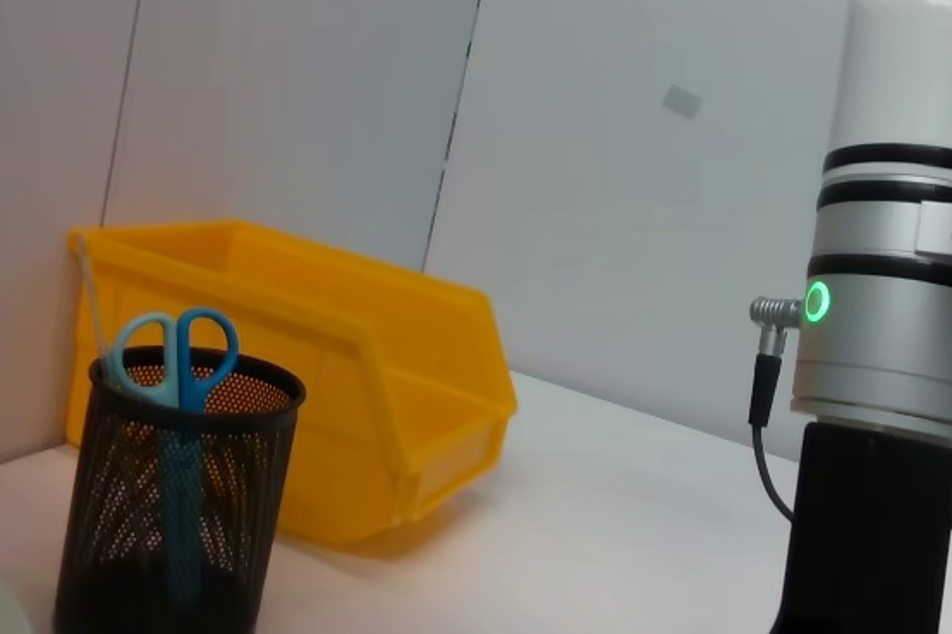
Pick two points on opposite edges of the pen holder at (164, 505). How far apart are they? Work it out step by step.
Real span ≈ 7.4 cm
Opposite edges: (75, 483), (277, 513)
Apparent span = √((277 − 75)² + (513 − 483)²) = 204 px
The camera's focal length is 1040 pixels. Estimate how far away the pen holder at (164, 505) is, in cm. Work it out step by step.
Depth = focal length × real span ÷ apparent span = 1040 × 7.4 ÷ 204 = 37.7 cm
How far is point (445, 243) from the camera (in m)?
0.945
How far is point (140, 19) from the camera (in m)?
0.555
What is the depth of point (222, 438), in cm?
37.9
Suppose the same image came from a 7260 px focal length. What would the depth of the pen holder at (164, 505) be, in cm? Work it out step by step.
Depth = focal length × real span ÷ apparent span = 7260 × 7.4 ÷ 204 = 263.4 cm
